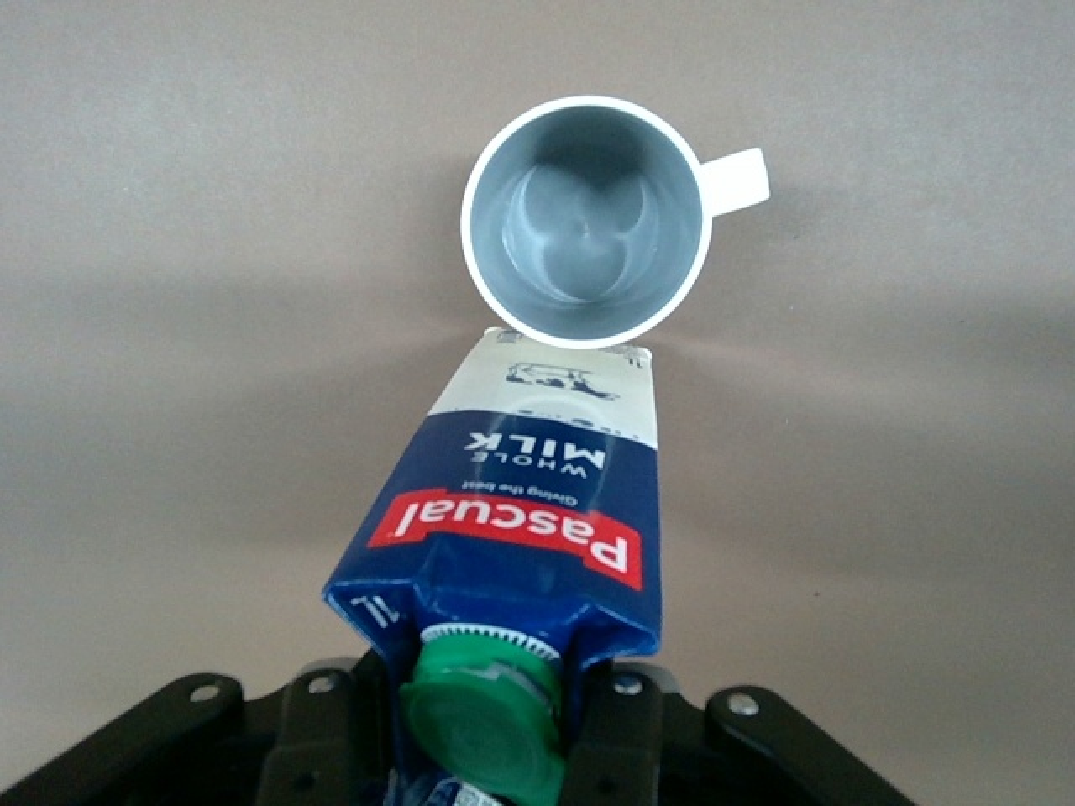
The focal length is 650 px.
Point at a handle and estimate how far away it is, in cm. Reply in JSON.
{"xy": [733, 180], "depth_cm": 22.1}
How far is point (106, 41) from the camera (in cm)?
29.6
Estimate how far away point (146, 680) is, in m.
0.395
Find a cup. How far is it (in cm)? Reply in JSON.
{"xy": [592, 205], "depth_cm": 30.0}
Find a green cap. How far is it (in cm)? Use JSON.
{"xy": [479, 701], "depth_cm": 11.4}
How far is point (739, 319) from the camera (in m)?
0.312
